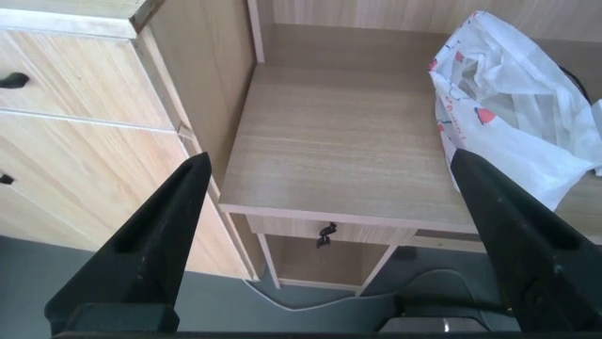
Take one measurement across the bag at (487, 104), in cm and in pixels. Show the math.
Physical size ~ 25.2 cm
Endpoints: (434, 58), (578, 182)
Size in the image = sqrt((578 - 434)**2 + (182 - 58)**2) = 190 px
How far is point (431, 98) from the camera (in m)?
0.555
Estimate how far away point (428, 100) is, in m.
0.553
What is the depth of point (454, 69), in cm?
53.3
